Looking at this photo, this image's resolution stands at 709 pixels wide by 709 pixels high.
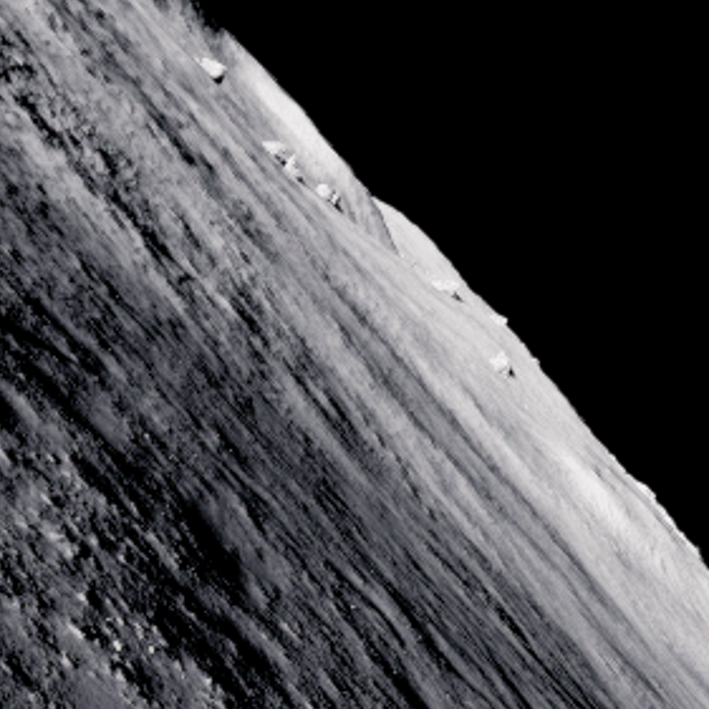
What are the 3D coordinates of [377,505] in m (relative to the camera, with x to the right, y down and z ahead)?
(0.59, 3.46, 18.00)

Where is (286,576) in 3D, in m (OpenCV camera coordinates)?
(-0.59, 2.09, 7.54)

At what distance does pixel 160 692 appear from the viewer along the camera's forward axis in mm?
4013

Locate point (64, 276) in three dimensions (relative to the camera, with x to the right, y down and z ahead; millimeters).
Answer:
(-3598, -907, 11472)

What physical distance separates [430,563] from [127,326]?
8.38 metres

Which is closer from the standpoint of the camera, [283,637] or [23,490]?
[23,490]

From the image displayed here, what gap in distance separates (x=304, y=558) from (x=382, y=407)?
25741 mm

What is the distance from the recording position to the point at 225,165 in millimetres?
60803

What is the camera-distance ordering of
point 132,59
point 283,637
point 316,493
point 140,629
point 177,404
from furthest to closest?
1. point 132,59
2. point 316,493
3. point 177,404
4. point 283,637
5. point 140,629

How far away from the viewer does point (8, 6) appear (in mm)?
34484

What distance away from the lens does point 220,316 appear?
22.0m

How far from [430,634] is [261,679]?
6.06 m

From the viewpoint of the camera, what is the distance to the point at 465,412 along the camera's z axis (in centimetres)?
6651

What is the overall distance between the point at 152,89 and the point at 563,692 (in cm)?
5066

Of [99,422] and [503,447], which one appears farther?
[503,447]

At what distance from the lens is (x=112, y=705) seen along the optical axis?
362 centimetres

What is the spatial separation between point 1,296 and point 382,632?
4.92m

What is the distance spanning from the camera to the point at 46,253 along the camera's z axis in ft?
38.9

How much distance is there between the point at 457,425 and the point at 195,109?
3750 cm

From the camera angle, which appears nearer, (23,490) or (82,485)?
(23,490)

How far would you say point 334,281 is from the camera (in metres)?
62.5

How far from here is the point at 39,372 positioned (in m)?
7.05

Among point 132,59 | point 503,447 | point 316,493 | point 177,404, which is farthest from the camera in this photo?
point 503,447
